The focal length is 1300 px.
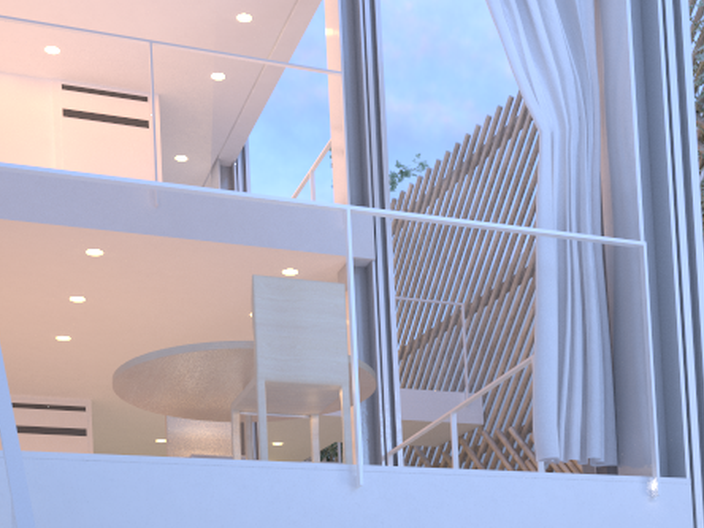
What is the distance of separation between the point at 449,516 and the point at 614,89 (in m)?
1.07

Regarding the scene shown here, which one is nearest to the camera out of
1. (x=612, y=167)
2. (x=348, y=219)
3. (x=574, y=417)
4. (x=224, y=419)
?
(x=348, y=219)

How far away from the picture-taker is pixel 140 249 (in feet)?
15.3

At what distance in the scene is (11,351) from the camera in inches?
221

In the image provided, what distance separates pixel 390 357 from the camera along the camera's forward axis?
470 centimetres

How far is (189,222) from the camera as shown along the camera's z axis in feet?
15.1

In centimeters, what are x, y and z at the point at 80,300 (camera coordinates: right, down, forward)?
(-99, 15, 507)

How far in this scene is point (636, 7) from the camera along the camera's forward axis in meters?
3.17

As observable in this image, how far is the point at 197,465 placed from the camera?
2.40m

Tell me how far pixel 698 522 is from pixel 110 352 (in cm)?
344

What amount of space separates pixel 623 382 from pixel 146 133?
12.0ft

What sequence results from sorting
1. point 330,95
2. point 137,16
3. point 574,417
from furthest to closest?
point 137,16 > point 330,95 > point 574,417

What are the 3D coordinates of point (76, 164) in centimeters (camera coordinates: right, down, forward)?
(-114, -37, 600)

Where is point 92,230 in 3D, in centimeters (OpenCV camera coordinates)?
(-82, -8, 450)

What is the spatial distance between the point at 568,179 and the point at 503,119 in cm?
430

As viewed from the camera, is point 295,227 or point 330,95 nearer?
point 295,227

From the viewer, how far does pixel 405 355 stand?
797 cm

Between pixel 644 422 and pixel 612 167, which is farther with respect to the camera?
pixel 612 167

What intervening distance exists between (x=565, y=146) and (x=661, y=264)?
33cm

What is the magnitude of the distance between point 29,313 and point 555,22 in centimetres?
275

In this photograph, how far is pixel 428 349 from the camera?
25.3 feet

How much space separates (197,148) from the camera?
6.71 m

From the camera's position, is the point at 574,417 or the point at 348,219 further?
the point at 574,417
